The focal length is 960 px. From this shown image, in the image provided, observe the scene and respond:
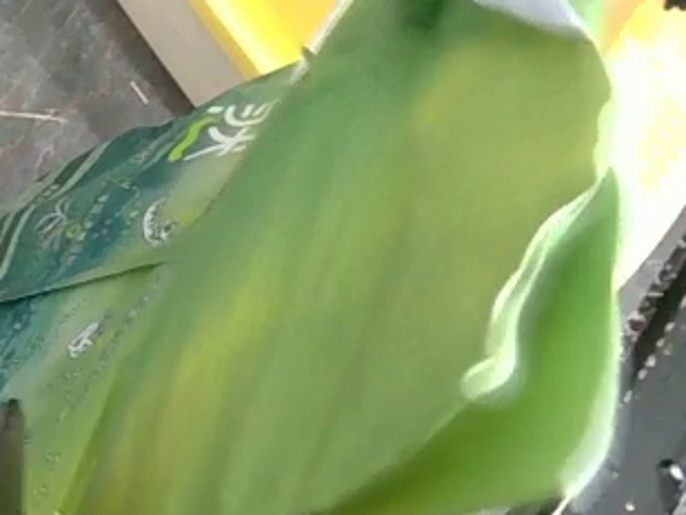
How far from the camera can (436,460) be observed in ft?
0.307

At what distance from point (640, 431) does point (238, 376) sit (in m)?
0.515

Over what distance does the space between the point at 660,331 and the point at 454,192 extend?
21.62 inches

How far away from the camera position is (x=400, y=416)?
9.6 cm

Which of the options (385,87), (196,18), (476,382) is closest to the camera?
(476,382)

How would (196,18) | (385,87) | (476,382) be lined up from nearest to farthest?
(476,382)
(385,87)
(196,18)

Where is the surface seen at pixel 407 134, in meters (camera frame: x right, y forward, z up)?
(0.007, 0.117, 0.014)

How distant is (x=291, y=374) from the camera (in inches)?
4.19

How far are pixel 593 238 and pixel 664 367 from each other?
0.546 meters

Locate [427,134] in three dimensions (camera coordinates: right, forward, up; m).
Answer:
(0.009, 0.116, 0.014)

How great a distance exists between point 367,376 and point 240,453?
1.6 cm

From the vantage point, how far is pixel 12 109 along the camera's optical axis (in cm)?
40.8

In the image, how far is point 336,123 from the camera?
12.5 cm

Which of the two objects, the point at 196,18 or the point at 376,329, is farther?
the point at 196,18

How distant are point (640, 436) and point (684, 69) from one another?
0.201 metres

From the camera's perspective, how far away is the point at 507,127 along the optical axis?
4.33 inches

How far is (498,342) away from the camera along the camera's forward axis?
0.314 feet

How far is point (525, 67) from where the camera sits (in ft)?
0.374

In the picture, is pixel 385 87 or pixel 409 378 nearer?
pixel 409 378

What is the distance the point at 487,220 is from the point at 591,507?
1.569ft

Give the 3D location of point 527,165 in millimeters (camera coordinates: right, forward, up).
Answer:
(18, 105, 9)

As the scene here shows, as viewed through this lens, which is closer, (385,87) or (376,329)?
(376,329)

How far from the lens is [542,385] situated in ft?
0.314
